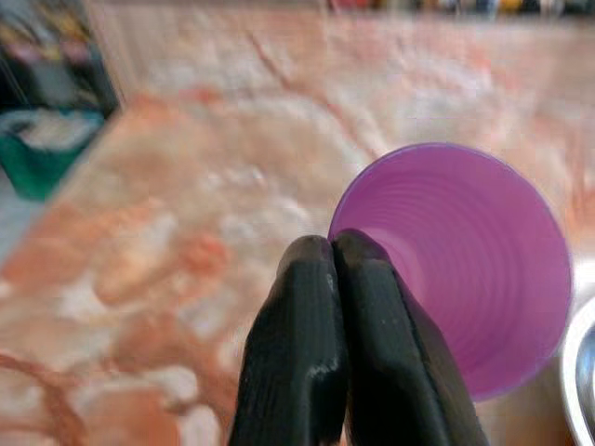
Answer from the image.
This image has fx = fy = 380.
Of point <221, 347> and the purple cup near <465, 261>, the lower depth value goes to the purple cup near <465, 261>.
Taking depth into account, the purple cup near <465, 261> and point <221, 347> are 16.7 centimetres apart.
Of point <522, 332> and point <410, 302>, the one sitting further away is point <522, 332>.
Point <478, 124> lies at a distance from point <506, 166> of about 39.0 centimetres.
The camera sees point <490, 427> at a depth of 20.4 centimetres.
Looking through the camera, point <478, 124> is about 46.0 centimetres away.
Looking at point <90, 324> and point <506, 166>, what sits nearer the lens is point <506, 166>.
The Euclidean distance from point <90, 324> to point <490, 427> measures 25.5 centimetres.
